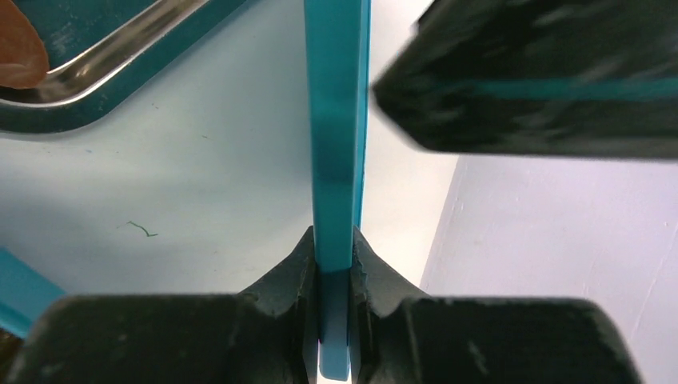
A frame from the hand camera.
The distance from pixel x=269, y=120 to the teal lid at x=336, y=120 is 6.0 in.
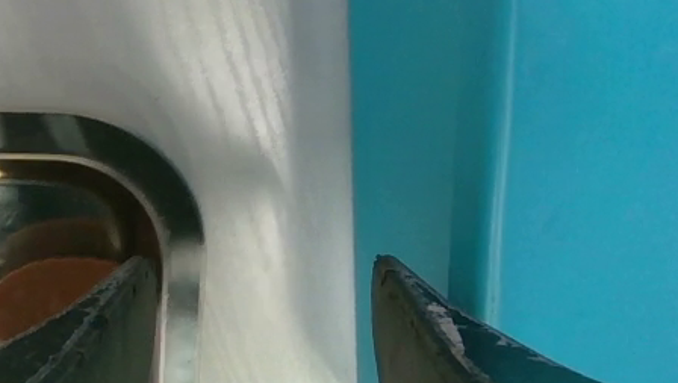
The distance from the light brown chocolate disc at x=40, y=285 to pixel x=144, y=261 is 1.2 in.
